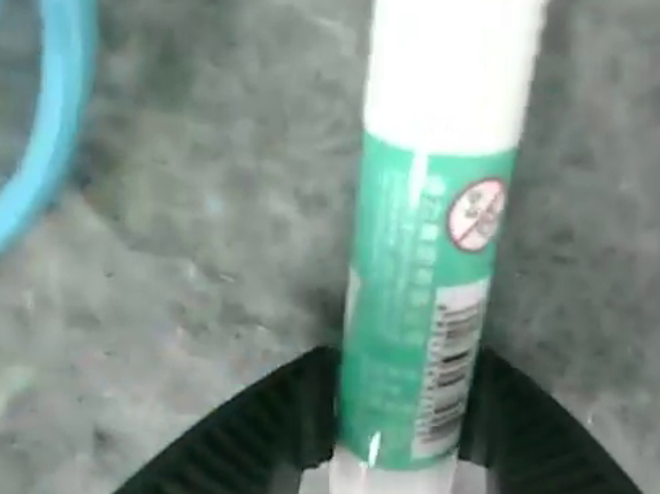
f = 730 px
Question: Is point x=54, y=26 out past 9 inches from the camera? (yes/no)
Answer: no

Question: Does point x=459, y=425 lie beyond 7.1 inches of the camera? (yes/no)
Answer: no

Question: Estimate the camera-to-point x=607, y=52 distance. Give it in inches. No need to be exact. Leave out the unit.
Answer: 4

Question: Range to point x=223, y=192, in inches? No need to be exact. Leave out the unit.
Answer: 4

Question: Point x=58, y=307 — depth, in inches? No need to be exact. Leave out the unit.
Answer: 5

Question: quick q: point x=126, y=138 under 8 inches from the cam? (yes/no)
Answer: yes

